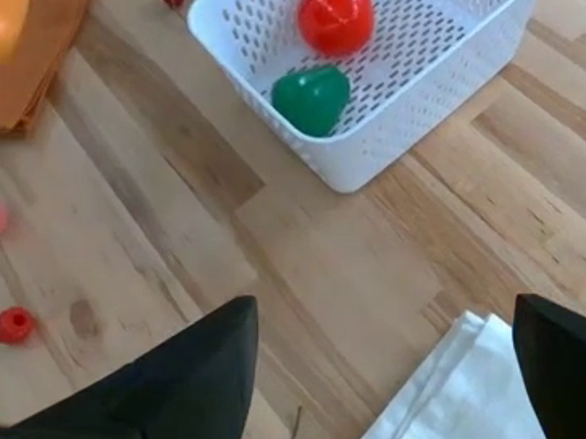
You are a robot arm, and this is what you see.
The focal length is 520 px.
**Question:** Is the spot at pixel [443, 131] less than 0.6 m out from the lens?
**Answer:** Yes

**Question:** How far is the spot at pixel [323, 405] located from the spot at pixel [183, 23]?
**Answer:** About 0.333 m

**Question:** I want to know how far the spot at pixel [68, 181] is from the camera.
**Answer:** About 0.417 m

**Question:** How far off is the spot at pixel [62, 346] from whoever took this picture?
**Answer:** About 0.363 m

**Question:** From where the camera is, is the spot at pixel [562, 108] the more distant one compared to the spot at pixel [183, 23]?
**Answer:** No

**Question:** Is the spot at pixel [75, 359] out past 0.66 m from the camera?
**Answer:** No

